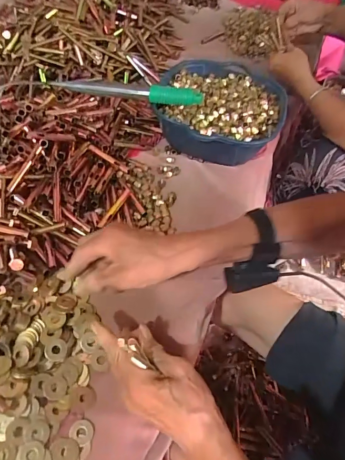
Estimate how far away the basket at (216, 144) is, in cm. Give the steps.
Opposite edges: (153, 109), (287, 109)
True size ≈ 24.6 cm
Apparent size = 287 - 153 = 134 px
Focal length ≈ 370 px
Distance = focal length * true size / apparent size = 370 * 24.6 / 134 = 67.9 cm
